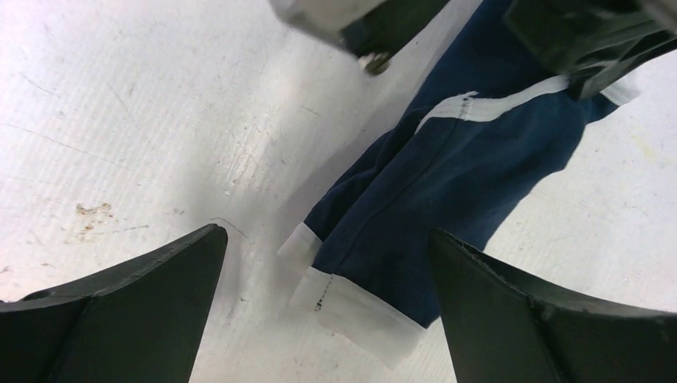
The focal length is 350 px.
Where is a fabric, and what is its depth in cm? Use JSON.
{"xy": [487, 132], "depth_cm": 14.5}
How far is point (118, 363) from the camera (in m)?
0.08
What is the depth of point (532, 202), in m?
0.19
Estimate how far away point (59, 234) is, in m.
0.16
